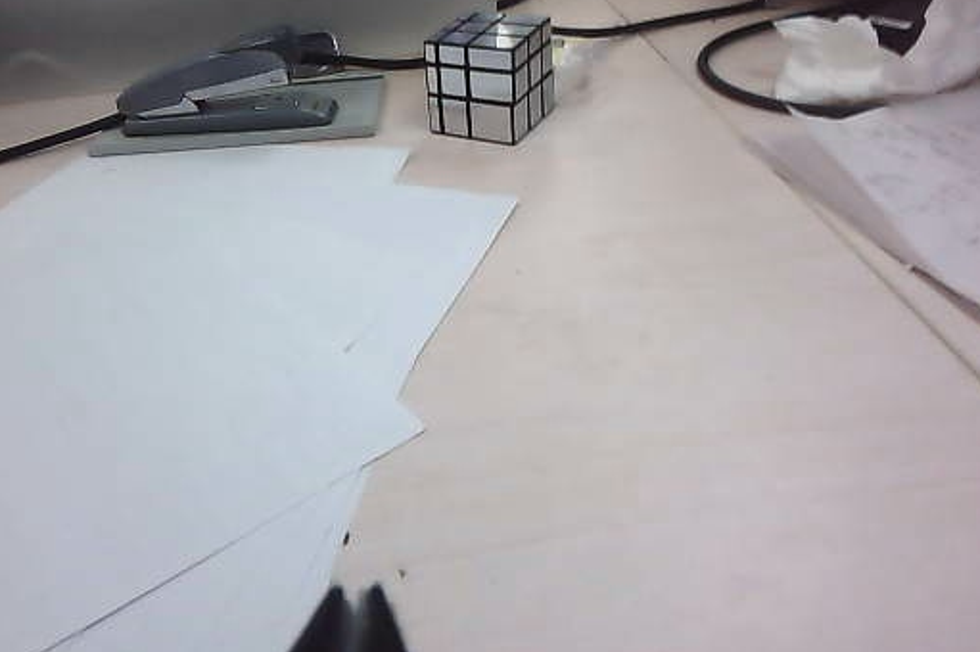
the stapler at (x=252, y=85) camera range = 542 mm
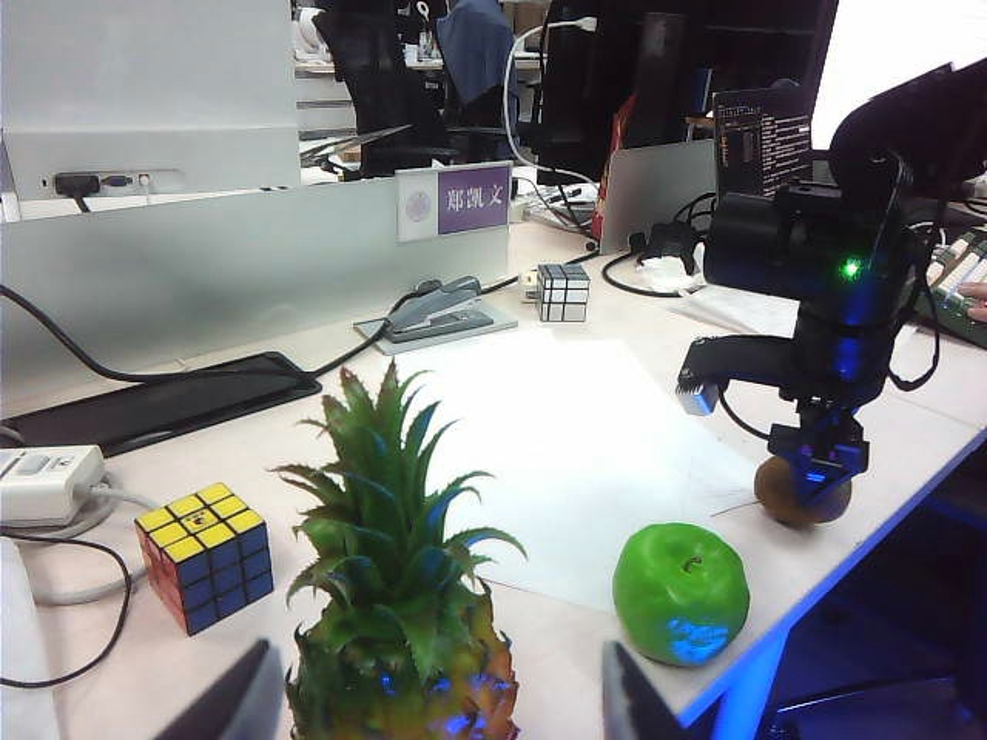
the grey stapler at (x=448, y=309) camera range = 830 mm
